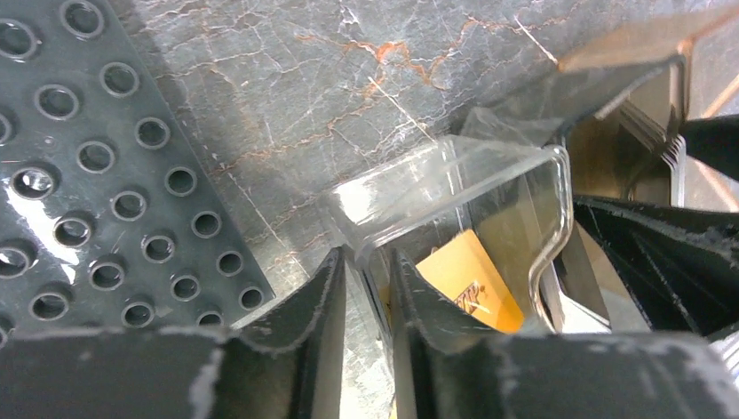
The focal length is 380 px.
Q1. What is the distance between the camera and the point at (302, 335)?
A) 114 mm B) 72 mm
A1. B

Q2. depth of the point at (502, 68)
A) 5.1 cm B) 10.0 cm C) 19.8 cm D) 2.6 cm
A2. C

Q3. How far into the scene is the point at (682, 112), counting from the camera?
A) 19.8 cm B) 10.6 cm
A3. A

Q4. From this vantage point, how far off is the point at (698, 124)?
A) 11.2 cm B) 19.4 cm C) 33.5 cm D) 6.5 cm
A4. B

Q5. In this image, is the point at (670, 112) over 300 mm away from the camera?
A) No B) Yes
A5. A

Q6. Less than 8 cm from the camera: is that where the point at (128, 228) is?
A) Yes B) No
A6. B

